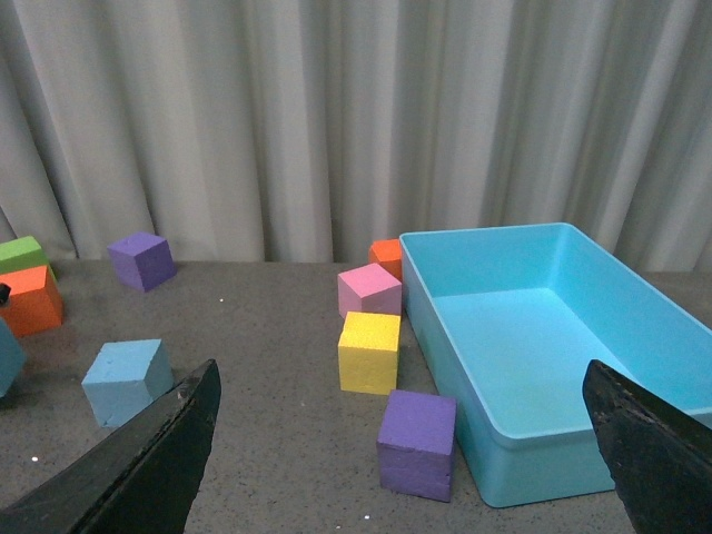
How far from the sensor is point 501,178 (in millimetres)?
683

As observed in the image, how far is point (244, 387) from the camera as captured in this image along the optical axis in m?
0.47

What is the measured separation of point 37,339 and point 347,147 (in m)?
0.49

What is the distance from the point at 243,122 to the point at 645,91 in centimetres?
54.9

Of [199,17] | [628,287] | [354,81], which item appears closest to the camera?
[628,287]

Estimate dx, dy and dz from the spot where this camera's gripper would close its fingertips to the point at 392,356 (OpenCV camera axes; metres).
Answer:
(0.027, 0.059, 0.329)

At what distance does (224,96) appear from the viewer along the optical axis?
1.937ft

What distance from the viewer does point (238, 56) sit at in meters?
0.58

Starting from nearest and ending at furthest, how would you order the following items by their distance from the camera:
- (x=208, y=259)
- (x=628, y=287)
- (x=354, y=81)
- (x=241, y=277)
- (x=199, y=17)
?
(x=628, y=287) → (x=199, y=17) → (x=354, y=81) → (x=241, y=277) → (x=208, y=259)

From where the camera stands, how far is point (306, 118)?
601 millimetres

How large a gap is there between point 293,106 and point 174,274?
310mm

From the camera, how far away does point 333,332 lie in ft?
1.82

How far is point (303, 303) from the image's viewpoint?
61.4 centimetres

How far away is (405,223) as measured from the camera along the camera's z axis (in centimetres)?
72.6

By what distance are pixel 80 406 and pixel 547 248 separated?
59.6 cm

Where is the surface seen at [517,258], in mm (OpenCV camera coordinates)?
(222, -19, 610)

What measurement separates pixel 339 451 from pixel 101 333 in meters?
0.36

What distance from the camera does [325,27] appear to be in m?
0.58

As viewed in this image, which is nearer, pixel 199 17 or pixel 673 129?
pixel 199 17

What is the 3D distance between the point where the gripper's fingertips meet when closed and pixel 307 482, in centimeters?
32.1

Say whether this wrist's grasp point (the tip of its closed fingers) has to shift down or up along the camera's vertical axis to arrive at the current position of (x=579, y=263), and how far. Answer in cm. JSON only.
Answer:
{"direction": "up", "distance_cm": 3.5}

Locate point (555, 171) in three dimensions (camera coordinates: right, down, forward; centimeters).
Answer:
(29.1, -14.7, 64.4)

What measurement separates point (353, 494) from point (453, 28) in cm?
57.8

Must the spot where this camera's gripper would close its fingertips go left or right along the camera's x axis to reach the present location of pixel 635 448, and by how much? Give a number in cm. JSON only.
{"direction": "right", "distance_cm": 4.5}

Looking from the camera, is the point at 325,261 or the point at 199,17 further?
the point at 325,261

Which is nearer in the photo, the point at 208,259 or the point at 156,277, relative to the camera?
the point at 156,277

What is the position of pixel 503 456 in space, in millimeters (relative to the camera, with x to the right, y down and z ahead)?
(104, 130, 312)
